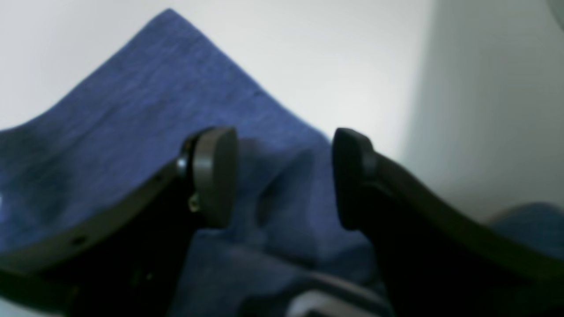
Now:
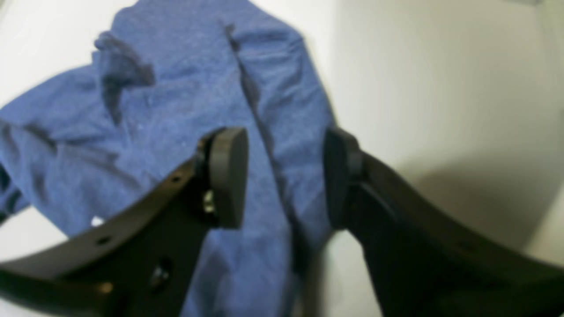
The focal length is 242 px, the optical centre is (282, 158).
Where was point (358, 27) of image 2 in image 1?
out of view
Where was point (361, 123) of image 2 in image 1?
[441, 106]
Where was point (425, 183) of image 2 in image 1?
[500, 192]
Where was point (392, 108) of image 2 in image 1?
[474, 95]
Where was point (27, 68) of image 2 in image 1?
out of view
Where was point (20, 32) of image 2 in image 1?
out of view
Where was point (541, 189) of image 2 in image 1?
out of view
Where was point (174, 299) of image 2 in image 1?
on the gripper
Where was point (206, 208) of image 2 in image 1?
on the gripper
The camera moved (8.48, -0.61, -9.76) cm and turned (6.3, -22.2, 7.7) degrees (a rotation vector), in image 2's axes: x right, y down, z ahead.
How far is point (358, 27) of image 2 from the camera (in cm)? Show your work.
Match in image 1: out of view, so can't triangulate
Depth by eye ~ 23.3 cm
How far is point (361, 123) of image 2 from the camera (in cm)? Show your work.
Match in image 1: (441, 106)
Lens distortion: small
With the camera's turn undone = (441, 106) rotated by (-6.3, 22.2, -7.7) degrees = (612, 79)
Disparity in x = 612 - 361 = 251 px
Pixels from centre = 612 - 282 = 330 px
Depth = (focal length * move right - pixels from centre * move ahead) / disparity = (242 * 8.48 - 330 * (-9.76)) / 251 = (2052.16 - (-3220.8)) / 251 = 5272.96 / 251 = 21.0 cm
